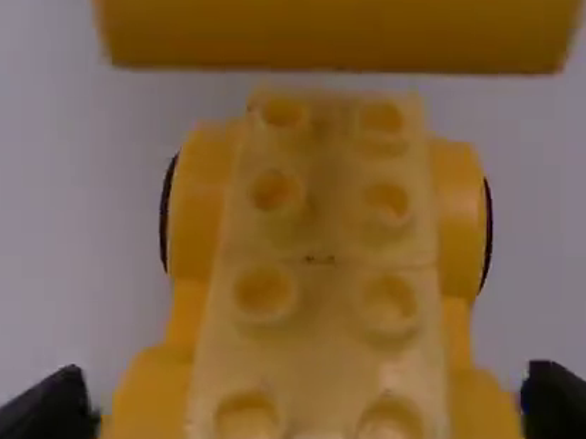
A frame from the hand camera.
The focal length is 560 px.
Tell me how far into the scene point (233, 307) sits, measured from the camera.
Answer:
Point (233, 307) sits about 7.5 centimeters away.
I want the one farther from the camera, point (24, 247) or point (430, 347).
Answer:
It's point (24, 247).
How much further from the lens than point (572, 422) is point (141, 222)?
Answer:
My estimate is 5.5 centimeters.
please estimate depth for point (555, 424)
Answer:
The depth is 8.3 centimeters.
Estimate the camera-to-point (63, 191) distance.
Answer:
It's 13.9 centimeters away.
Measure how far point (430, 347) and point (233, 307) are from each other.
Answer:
Somewhere around 2.6 centimeters.
